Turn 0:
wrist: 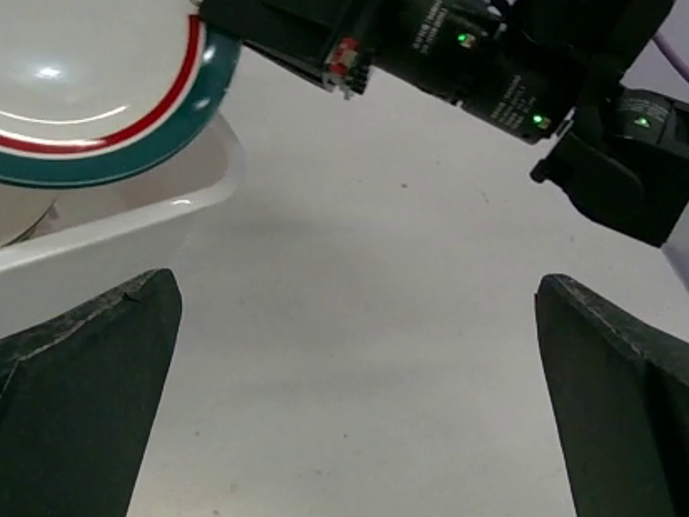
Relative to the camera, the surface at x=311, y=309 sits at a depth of fifty-eight centimetres.
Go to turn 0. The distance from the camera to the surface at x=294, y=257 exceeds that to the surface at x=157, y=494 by fifteen centimetres.
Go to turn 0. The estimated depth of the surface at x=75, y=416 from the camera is eleven centimetres.
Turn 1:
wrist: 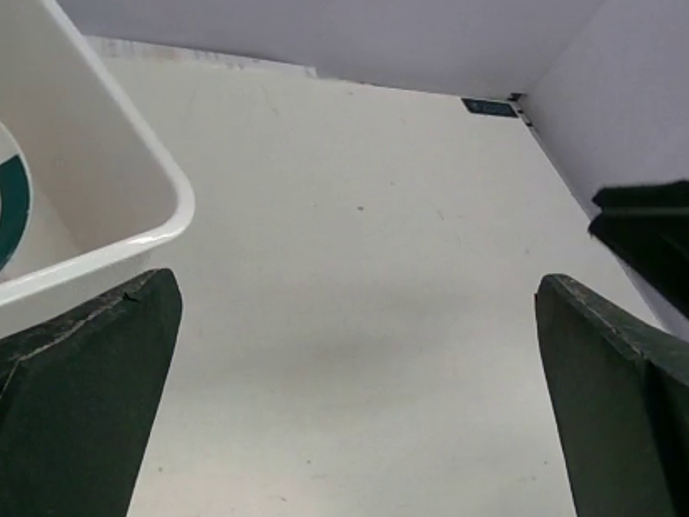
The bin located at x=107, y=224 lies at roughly forty-eight centimetres from the camera.
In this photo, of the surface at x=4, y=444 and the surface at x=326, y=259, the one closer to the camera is the surface at x=4, y=444.
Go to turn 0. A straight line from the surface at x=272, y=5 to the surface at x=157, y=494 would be thirty-two centimetres long.
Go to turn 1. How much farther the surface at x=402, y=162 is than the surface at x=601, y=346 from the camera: seventy-one centimetres.
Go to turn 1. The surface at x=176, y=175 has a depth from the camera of forty-two centimetres.
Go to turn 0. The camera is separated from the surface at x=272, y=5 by thirty-four centimetres.
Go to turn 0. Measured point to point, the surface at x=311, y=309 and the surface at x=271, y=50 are twenty-eight centimetres apart.
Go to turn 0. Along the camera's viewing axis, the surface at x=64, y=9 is thirty-three centimetres out.
